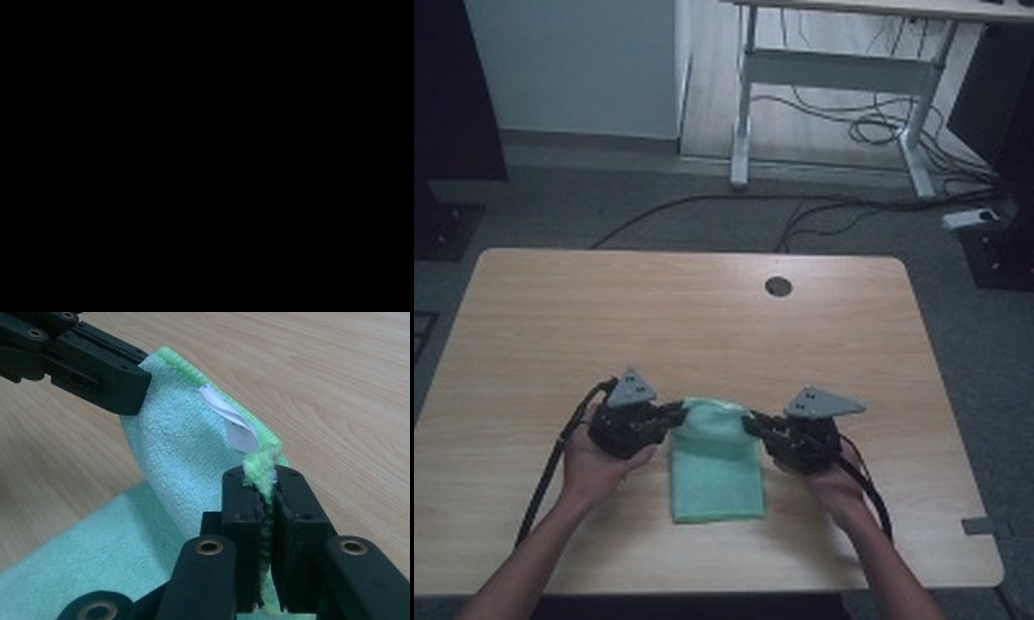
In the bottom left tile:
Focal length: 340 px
Distance of the white label at (x=230, y=419) from the lens?
11.0 cm.
Distance of the spot at pixel (x=373, y=498) from the lens?
18.4 cm.
Distance of the spot at pixel (x=56, y=323) from the lens?
16.3 cm.
Distance of the spot at pixel (x=179, y=459) from the lens?
12.5 cm.
Distance of the spot at pixel (x=362, y=335) from the lens?
32.9 cm.
Distance of the spot at pixel (x=11, y=614) from the lens?
16.8 cm.
depth check: the spot at pixel (x=169, y=371) vs the spot at pixel (x=271, y=514), which is farther
The spot at pixel (x=169, y=371).
